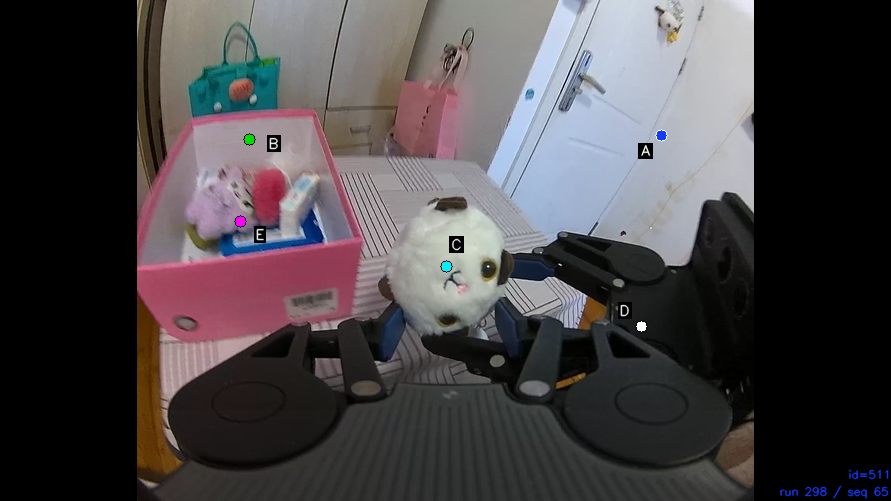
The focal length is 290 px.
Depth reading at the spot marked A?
About 43.9in.
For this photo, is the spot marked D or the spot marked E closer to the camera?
The spot marked D.
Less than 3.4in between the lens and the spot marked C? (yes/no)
No.
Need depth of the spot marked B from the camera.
About 13.1in.
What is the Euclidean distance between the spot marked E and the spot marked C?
About 10.4in.
